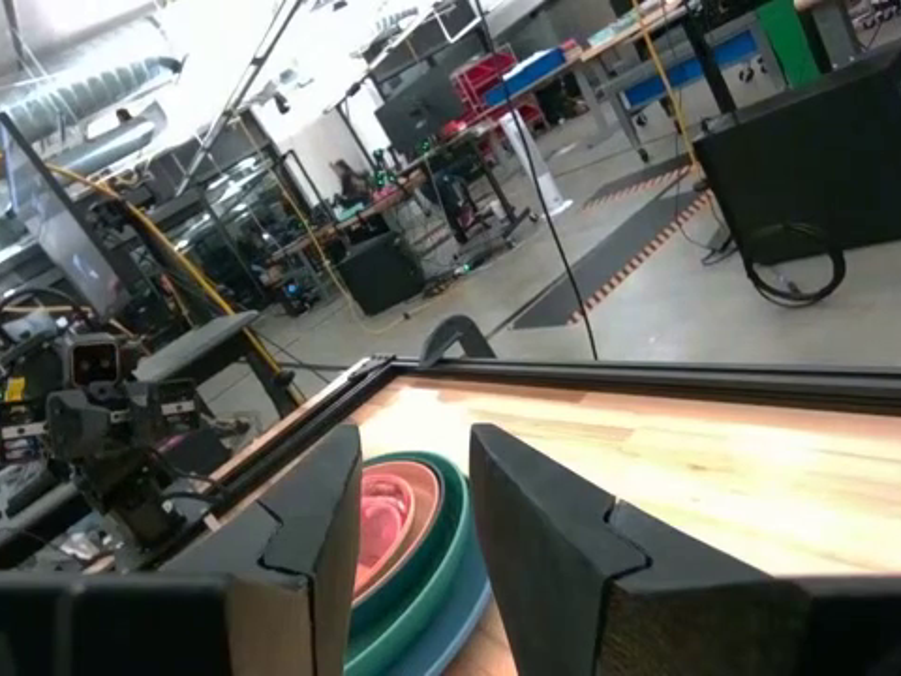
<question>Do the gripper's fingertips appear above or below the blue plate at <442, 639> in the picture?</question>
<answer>above</answer>
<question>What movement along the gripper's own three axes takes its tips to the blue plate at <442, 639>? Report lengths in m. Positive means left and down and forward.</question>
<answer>-0.03, +0.21, +0.16</answer>
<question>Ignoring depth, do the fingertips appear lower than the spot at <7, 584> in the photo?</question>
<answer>no</answer>
